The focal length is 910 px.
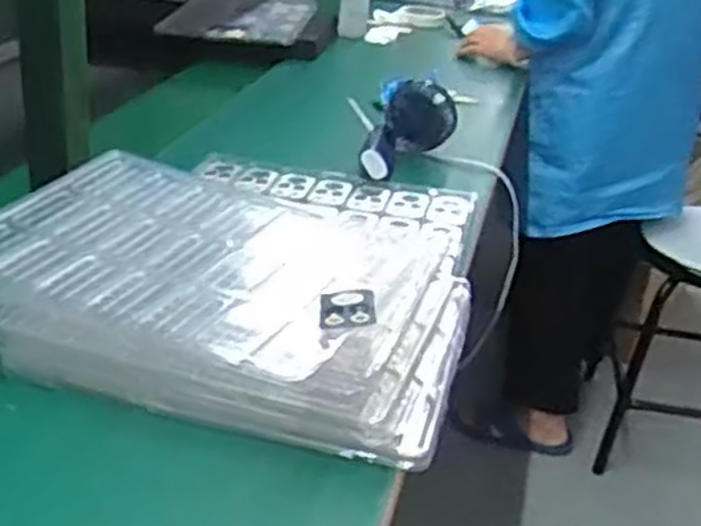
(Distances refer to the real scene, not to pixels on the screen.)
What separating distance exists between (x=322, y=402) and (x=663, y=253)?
126.3 cm

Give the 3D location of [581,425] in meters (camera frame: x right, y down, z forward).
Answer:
(0.463, 0.326, 1.874)

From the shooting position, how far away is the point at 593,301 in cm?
178.4

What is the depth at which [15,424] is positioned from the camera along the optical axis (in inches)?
23.98

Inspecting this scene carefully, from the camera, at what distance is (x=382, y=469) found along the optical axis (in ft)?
1.975

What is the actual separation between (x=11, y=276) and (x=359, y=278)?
25.8 cm

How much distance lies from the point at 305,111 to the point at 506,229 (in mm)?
450

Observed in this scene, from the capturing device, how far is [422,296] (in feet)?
2.343

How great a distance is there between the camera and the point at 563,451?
73.75 inches

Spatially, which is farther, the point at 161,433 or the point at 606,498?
the point at 606,498

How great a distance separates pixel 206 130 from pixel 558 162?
0.601 m

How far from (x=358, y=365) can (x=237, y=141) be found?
81.9 centimetres

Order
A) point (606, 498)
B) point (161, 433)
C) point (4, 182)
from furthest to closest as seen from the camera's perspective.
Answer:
point (606, 498) > point (4, 182) > point (161, 433)

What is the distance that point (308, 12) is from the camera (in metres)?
1.598

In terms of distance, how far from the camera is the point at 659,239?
5.607 ft

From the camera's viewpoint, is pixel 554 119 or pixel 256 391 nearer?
pixel 256 391

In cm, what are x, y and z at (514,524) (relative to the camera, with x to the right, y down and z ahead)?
(30.9, 49.0, 176.4)

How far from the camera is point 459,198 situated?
0.989 meters

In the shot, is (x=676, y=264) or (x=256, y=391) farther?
(x=676, y=264)

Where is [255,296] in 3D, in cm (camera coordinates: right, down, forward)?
(-6.9, 2.4, 66.0)

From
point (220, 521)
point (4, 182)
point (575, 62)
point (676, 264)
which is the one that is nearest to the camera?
point (220, 521)

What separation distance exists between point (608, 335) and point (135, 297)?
136.3 cm

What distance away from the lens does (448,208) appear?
974 millimetres
